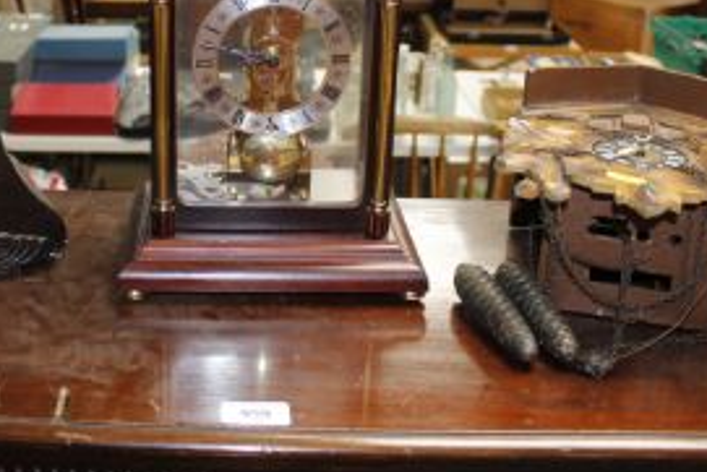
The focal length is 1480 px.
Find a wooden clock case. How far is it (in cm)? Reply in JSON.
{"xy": [272, 230], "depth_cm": 97.1}
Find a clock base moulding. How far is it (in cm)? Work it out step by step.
Pixel: (272, 262)
Opposite edges: (134, 256), (423, 269)
Size in pixels = sqrt((423 - 134)^2 + (269 - 256)^2) = 289 px
Physical size ≈ 18.6 cm
Depth = focal length * physical size / size in pixels = 1480 * 18.6 / 289 = 95.3 cm
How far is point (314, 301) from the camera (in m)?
0.947
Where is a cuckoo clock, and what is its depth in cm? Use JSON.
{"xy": [643, 191], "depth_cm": 85.3}
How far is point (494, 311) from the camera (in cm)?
89.3
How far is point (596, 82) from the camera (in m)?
1.002
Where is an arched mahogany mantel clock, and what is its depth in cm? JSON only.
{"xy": [272, 89], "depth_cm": 98.5}
